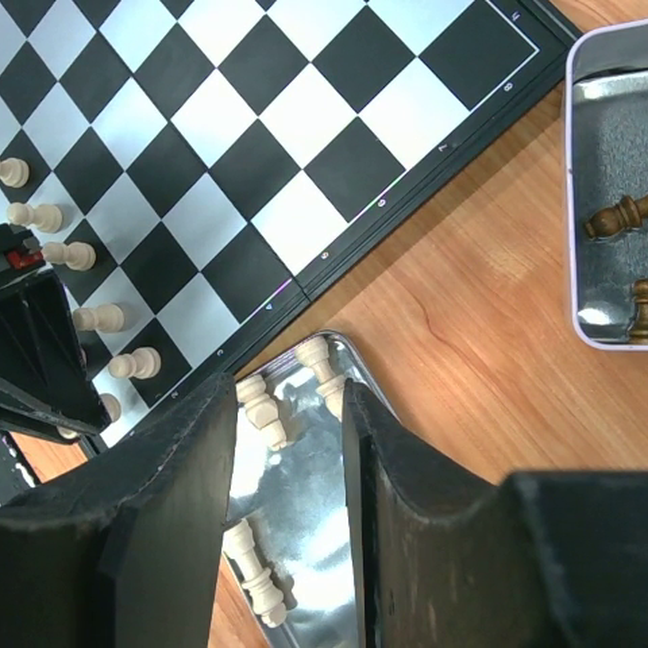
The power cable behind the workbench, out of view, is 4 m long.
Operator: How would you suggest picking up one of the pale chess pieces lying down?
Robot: Grip it gently around its body
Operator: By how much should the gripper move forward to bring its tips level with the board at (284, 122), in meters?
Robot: 0.168 meters.
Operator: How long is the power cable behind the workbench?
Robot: 4 m
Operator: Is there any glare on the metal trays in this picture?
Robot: Yes, bright reflections
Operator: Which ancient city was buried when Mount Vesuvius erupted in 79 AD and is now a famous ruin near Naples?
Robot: Pompeii was buried by the eruption of Mount Vesuvius in 79 AD.
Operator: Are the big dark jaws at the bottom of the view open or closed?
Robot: Open
